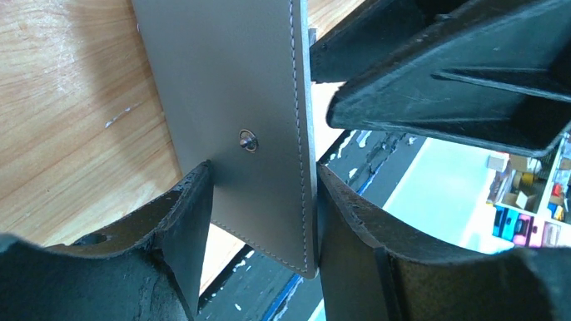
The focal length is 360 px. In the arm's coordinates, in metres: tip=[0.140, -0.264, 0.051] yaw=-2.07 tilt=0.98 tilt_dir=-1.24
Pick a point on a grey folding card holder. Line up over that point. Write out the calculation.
Grey folding card holder: at (221, 17)
Where the gripper would land: (197, 147)
Offset right in the picture ~ -0.028 m (measured parallel to the ground, though from here the point appears right of the landing spot)
Offset up in the picture ~ 0.059 m
Picture right, in the arm's axes = (cos(yaw), sin(yaw)) = (cos(-2.07), sin(-2.07)) = (-0.479, -0.878)
Picture up, in the arm's axes = (-sin(yaw), cos(yaw)) = (0.878, -0.479)
Move = offset right * picture right + offset up * picture up = -0.028 * (-0.479, -0.878) + 0.059 * (0.878, -0.479) = (0.065, -0.004) m
Goal = tip + move = (0.140, -0.264) + (0.065, -0.004) = (0.205, -0.268) m
Length of the move = sqrt(0.065**2 + (-0.004)**2) = 0.065 m
Lined up to begin with (within 0.02 m)? 0.065 >= 0.02, so no
